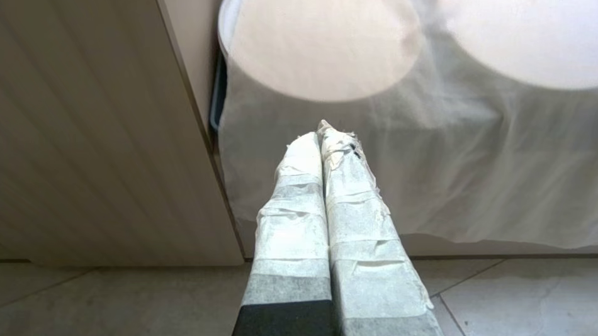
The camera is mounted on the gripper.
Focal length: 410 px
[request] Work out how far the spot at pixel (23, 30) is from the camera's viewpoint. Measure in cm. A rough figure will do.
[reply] 29
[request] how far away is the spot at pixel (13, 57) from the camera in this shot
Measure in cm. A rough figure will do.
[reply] 31
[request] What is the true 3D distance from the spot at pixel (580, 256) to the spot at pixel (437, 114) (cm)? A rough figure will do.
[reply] 59
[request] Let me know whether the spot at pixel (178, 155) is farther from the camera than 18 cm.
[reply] Yes.
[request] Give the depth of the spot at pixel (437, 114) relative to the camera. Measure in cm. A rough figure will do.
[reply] 45
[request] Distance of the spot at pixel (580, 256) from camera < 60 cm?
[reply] No.
